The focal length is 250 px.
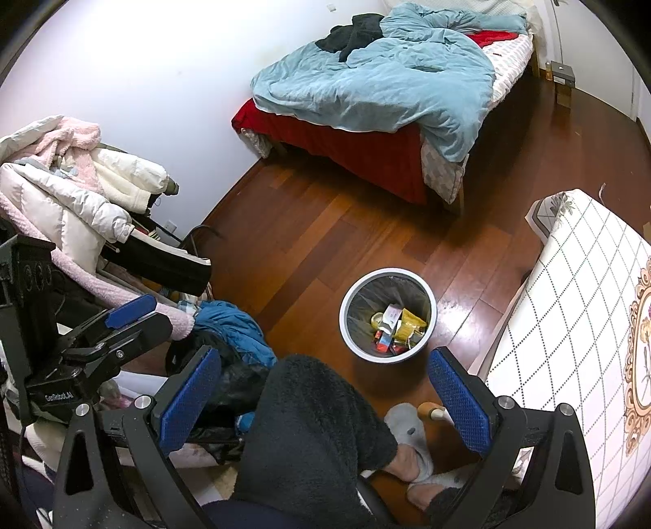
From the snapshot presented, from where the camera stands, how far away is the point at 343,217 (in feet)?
3.817

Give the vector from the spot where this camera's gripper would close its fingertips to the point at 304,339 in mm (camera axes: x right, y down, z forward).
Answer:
(-75, 213, 840)

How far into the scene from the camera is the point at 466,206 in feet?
2.944

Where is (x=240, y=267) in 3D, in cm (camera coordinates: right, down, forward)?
(-46.0, -5.1, 134.0)

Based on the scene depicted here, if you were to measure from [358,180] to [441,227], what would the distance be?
21.00 inches

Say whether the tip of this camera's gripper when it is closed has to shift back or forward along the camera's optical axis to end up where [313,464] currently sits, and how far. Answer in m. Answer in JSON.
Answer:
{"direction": "forward", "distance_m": 0.186}

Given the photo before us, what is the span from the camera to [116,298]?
0.536 m

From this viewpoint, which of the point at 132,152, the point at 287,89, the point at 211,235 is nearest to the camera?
the point at 287,89

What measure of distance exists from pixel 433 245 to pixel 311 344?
60.4 cm

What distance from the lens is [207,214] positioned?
1.719 meters

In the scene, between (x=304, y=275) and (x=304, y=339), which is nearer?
(x=304, y=339)

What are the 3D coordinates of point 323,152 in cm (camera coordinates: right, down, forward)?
(-0.2, -61.4, 114.2)

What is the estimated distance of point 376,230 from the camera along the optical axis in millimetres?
1052

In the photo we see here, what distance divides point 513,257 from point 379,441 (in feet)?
2.512

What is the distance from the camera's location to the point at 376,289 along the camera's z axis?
27.21 inches

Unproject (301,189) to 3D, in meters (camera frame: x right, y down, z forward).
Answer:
(-0.129, -0.514, 1.413)

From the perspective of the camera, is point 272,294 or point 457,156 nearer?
point 457,156

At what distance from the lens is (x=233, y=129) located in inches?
58.31

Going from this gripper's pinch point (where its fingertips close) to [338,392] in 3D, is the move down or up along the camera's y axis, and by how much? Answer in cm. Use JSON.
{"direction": "down", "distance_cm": 19.0}

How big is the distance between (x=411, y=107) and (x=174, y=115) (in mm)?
1469

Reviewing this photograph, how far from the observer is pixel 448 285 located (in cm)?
80.6

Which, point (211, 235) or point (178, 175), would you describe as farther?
point (211, 235)

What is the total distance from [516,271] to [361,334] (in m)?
0.604

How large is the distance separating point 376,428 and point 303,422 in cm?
19.3

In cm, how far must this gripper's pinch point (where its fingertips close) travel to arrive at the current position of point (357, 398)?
42.5

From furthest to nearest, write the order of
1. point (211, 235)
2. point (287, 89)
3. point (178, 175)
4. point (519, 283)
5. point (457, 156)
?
point (211, 235) > point (178, 175) > point (287, 89) > point (519, 283) > point (457, 156)

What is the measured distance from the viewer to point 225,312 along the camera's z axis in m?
0.916
